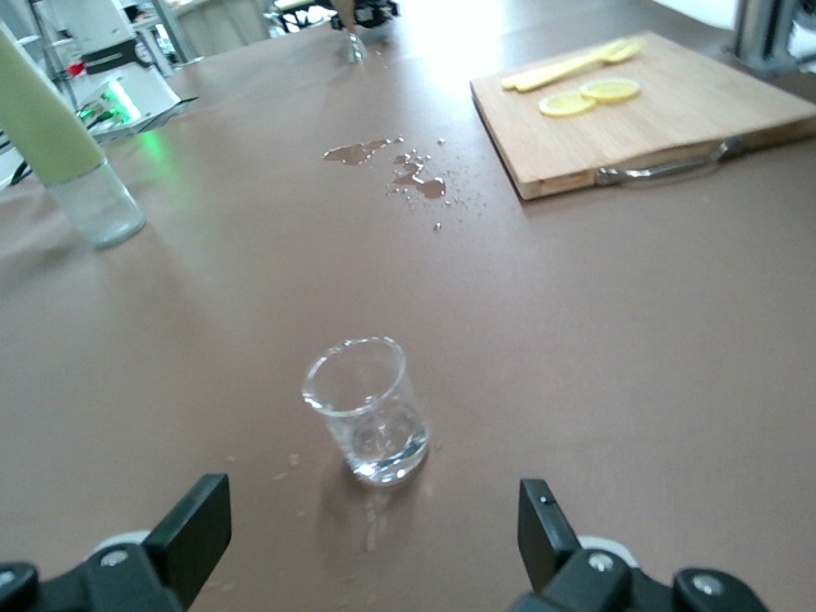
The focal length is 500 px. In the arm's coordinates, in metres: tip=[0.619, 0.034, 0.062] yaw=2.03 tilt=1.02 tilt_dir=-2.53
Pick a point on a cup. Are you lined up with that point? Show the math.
Cup: at (375, 434)
Going straight down, the gripper lands at: (428, 576)
Offset right in the picture ≈ -0.015 m
Offset up in the picture ≈ 0.051 m
Picture right, in the arm's axes = (cos(yaw), sin(yaw)) = (cos(2.03), sin(2.03)) = (-0.443, 0.896)
Picture up, in the arm's axes = (-sin(yaw), cos(yaw)) = (-0.896, -0.443)
Move = offset right · picture right + offset up · picture up = -0.015 · (-0.443, 0.896) + 0.051 · (-0.896, -0.443) = (-0.039, -0.036) m
Goal = tip + move = (0.619, 0.034) + (-0.039, -0.036) = (0.580, -0.002) m
Length of the move = √((-0.039)² + (-0.036)²) = 0.053 m
Lined up (within 0.02 m)? 0.053 ≥ 0.02, so no
